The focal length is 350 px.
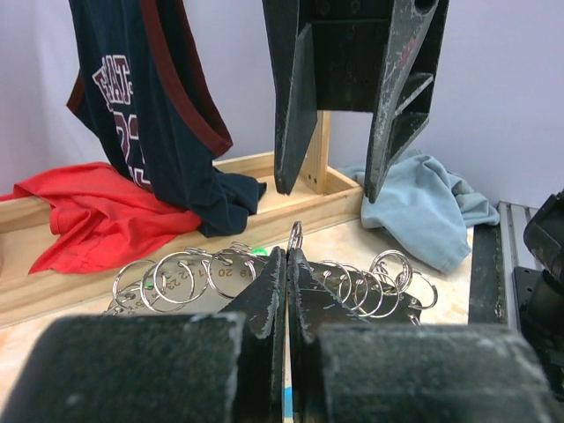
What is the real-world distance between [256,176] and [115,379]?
0.686 metres

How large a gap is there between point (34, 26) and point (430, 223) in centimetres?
68.7

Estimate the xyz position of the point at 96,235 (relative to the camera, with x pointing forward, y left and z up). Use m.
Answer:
(0.438, 0.244, -0.030)

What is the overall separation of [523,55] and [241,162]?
0.508 m

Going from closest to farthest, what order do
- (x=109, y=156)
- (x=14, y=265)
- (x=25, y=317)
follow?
(x=25, y=317)
(x=14, y=265)
(x=109, y=156)

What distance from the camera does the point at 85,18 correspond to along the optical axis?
462mm

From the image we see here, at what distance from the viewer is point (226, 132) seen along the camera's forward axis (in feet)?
1.204

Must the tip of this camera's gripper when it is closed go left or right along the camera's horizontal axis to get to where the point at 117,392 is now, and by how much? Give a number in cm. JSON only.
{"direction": "left", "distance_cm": 1.6}

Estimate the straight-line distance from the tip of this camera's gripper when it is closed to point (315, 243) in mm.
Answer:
384

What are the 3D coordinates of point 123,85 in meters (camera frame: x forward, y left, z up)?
(0.428, 0.204, 0.158)

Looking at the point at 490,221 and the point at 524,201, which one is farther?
the point at 524,201

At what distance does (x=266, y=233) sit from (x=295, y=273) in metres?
0.400

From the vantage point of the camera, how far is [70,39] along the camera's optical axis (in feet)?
1.955

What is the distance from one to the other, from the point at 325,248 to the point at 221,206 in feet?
0.620

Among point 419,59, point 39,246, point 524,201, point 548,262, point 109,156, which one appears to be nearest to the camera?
point 419,59

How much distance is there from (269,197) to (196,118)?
317 mm

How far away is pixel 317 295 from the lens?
93 mm

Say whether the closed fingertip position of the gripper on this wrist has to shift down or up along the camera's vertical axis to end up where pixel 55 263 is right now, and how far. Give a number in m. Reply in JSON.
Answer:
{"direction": "down", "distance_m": 0.040}

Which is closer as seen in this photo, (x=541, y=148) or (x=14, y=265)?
(x=14, y=265)

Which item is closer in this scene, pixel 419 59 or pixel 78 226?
pixel 419 59

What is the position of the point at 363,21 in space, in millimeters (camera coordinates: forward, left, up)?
(166, -37, 92)

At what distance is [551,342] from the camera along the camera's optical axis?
1.189ft

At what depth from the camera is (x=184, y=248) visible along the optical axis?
0.450 m

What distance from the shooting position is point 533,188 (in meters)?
0.612

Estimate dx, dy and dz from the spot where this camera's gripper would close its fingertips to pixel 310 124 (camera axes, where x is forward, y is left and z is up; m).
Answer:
(0.034, -0.012, 0.065)

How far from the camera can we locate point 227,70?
2.574 feet

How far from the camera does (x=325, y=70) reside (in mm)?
188
